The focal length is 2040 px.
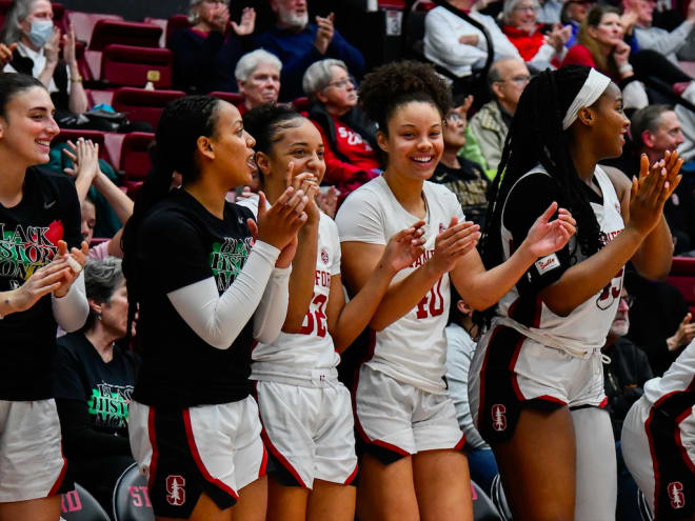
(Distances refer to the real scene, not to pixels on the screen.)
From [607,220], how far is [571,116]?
1.20 ft

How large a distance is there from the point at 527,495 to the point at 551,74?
4.81 ft

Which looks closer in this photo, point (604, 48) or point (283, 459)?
point (283, 459)

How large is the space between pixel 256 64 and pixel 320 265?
6.53 meters

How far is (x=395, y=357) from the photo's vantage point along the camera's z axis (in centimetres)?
650

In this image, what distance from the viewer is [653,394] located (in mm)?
6898

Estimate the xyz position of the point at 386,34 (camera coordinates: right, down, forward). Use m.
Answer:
(0.31, -1.77, 15.98)

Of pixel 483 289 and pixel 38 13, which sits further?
pixel 38 13

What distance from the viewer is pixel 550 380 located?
6.46 metres

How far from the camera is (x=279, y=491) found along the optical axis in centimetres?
595

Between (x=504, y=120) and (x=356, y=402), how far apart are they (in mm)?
6954

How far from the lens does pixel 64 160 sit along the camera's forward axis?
10.2 meters

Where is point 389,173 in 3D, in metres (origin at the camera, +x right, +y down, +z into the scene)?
(0.14, -0.29, 6.85)

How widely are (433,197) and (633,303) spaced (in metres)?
4.31

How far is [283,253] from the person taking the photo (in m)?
5.65

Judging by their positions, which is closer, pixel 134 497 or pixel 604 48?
pixel 134 497

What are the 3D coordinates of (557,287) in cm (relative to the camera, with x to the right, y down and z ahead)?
(65, 8, 634)

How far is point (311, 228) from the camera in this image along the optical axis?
6.11 meters

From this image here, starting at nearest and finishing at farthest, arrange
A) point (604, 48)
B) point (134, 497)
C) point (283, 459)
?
1. point (283, 459)
2. point (134, 497)
3. point (604, 48)

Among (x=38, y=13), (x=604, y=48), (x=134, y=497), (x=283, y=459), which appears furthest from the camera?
(x=604, y=48)

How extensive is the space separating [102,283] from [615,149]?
2259 mm

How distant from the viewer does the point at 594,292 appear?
6297mm

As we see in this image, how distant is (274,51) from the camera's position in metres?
14.8
